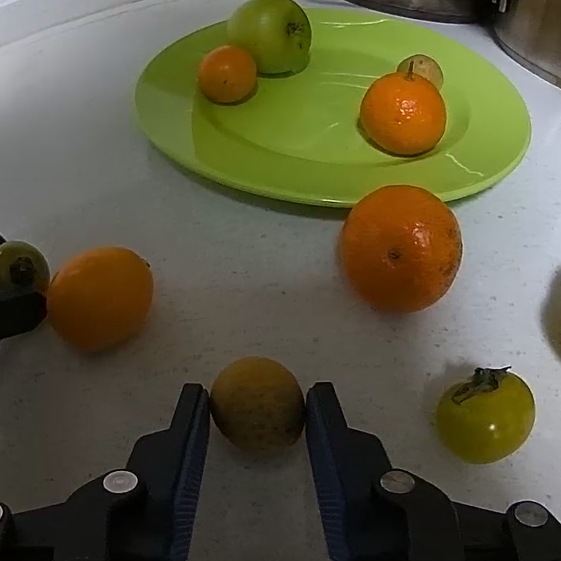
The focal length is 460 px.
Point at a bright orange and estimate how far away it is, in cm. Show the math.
Location: (399, 237)
Edge pixels: (400, 185), (400, 312)
Size in pixels = 312 - 185 = 127 px
Actual size: about 4.1 cm
Distance from the camera = focal length * actual size / size in pixels = 460 * 4.1 / 127 = 14.9 cm
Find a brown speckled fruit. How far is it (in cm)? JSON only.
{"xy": [256, 400], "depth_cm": 11.5}
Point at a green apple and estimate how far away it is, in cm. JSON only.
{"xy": [272, 28], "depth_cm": 22.9}
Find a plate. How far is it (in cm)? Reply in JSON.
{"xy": [293, 144], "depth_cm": 21.5}
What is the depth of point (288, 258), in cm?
17.6
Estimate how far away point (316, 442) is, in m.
0.100
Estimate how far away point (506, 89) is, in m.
0.226
